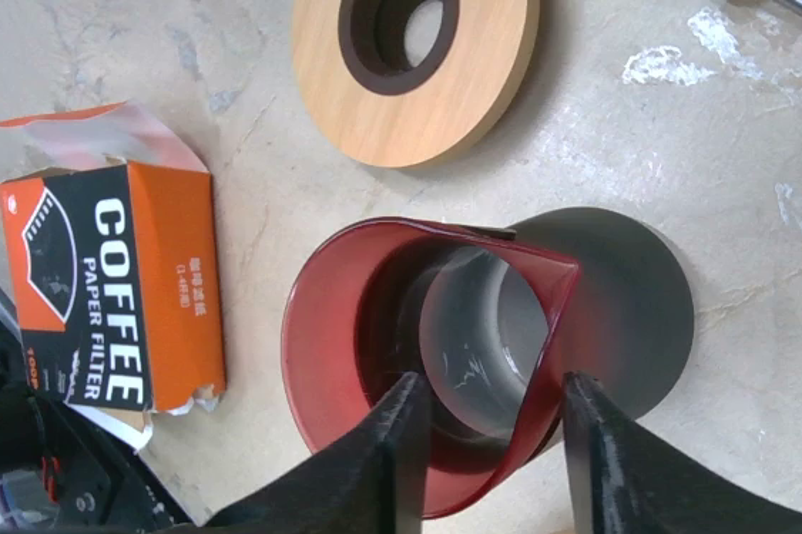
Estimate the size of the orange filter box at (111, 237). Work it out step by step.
Physical size ≈ 18.3 cm
Opposite edges: (93, 110), (141, 442)
Size in the image = √((141 - 93)² + (442 - 110)²) = 335 px
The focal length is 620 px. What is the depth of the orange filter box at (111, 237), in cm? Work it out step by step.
Depth = focal length · physical size / size in the image = 620 · 18.3 / 335 = 33.9 cm
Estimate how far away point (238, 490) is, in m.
0.382
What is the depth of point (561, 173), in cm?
25.7
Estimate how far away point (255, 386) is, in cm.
36.2
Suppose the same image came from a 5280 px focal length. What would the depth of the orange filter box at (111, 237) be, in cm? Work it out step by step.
Depth = focal length · physical size / size in the image = 5280 · 18.3 / 335 = 288.4 cm
